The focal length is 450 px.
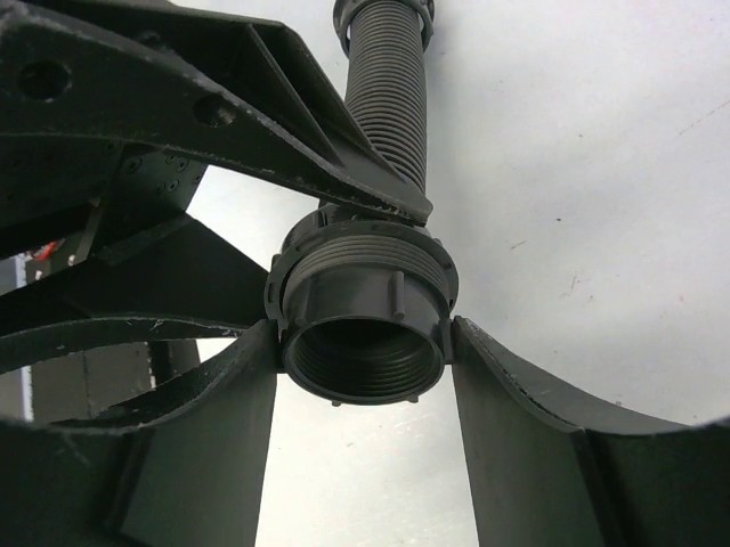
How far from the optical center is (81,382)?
13.82 inches

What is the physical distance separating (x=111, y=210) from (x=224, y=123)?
2.64 inches

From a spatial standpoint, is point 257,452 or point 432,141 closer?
point 257,452

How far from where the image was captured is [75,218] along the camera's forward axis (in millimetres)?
146

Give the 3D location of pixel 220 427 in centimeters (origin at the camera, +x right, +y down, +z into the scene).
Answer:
(-2.8, 3.1, 8.5)

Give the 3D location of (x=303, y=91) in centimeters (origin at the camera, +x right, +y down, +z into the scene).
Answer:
(-2.2, -6.2, 15.7)

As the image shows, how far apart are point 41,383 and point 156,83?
0.38m

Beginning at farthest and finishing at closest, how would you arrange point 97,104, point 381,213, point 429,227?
point 429,227, point 381,213, point 97,104

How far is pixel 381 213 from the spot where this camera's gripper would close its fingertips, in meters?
0.04

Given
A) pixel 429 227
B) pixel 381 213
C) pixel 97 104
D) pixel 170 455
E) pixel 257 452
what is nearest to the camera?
pixel 170 455

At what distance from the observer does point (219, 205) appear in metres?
0.36

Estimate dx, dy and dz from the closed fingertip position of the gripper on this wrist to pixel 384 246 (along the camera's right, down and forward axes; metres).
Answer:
(0.008, -0.024, 0.002)

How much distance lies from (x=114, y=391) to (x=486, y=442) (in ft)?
1.08

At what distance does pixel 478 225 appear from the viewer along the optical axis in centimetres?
28.5

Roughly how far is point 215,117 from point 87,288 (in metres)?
0.08

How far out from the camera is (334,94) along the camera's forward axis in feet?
0.51

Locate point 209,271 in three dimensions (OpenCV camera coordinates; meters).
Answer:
(-0.063, 0.002, 0.180)

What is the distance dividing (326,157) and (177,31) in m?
0.05

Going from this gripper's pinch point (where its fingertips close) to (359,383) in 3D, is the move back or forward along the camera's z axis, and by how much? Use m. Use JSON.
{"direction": "forward", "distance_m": 0.020}

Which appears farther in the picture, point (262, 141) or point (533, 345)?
point (533, 345)

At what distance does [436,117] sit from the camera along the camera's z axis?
31.3 centimetres

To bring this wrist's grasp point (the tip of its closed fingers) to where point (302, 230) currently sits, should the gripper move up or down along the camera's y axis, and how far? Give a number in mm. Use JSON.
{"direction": "up", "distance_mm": 31}

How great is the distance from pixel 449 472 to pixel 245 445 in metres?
0.19

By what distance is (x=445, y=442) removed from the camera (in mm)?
261

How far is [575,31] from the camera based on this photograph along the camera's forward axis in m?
0.30

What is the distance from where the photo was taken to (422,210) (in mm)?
172

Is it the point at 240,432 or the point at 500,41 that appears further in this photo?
the point at 500,41
